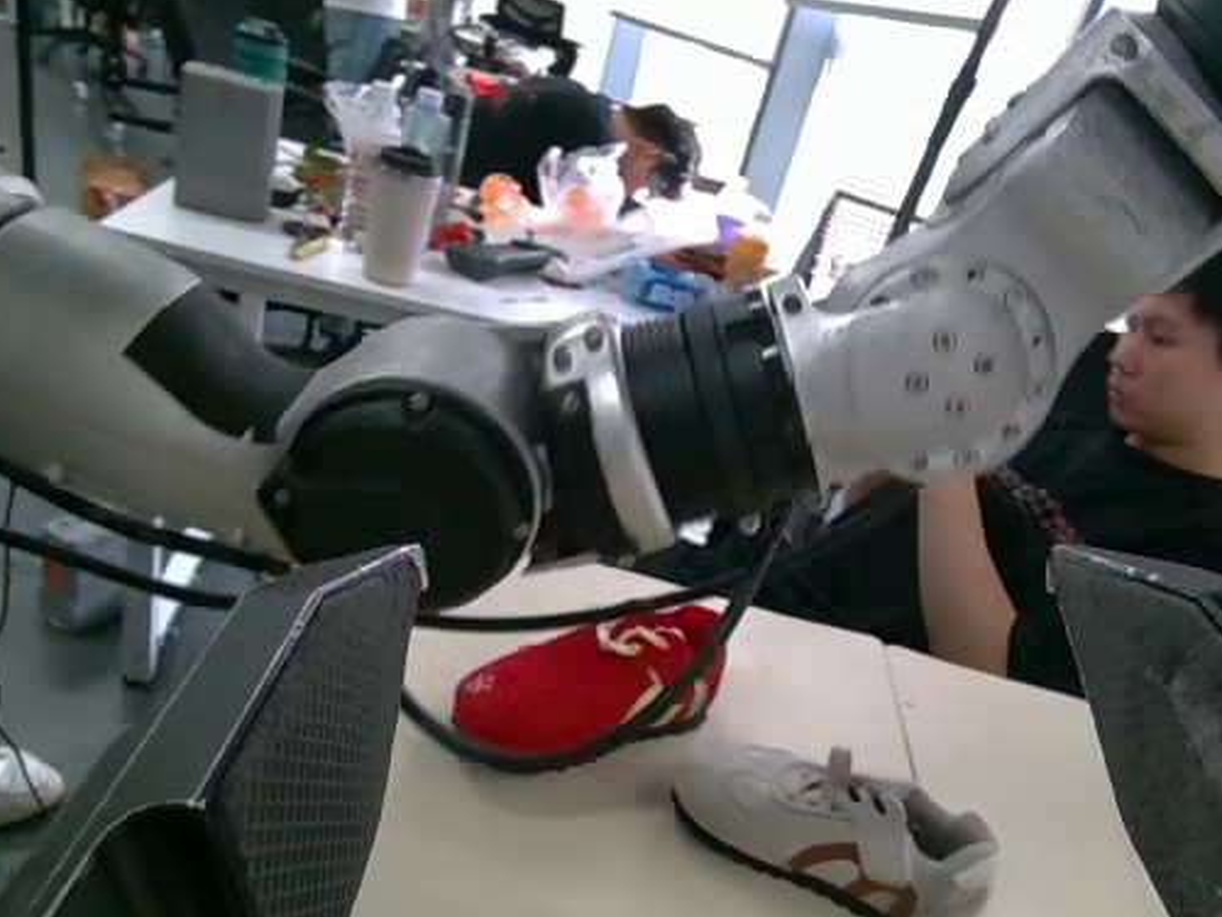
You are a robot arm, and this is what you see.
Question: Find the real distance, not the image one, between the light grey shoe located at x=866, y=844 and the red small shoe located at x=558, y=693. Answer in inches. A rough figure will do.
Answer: about 7 in

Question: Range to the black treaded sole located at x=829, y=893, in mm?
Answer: about 469 mm

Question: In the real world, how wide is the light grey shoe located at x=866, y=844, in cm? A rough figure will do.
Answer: about 6 cm

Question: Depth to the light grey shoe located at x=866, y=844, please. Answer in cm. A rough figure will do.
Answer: about 45 cm

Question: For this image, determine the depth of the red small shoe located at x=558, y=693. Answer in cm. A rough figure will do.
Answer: about 50 cm

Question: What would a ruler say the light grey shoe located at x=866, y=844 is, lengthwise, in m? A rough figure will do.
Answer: about 0.16 m

